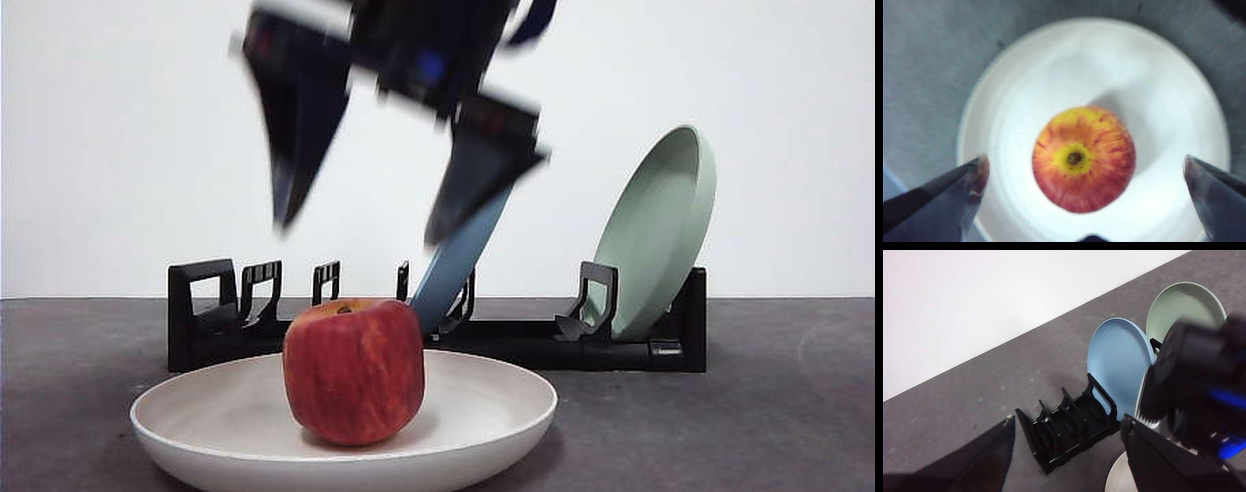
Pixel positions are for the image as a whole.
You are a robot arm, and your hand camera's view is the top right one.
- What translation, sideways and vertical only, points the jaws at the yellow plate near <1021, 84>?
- 56 mm left, then 5 mm up
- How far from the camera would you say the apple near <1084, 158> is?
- 168 mm
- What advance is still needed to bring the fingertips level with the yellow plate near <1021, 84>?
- 116 mm
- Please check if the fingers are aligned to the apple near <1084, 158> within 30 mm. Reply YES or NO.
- YES
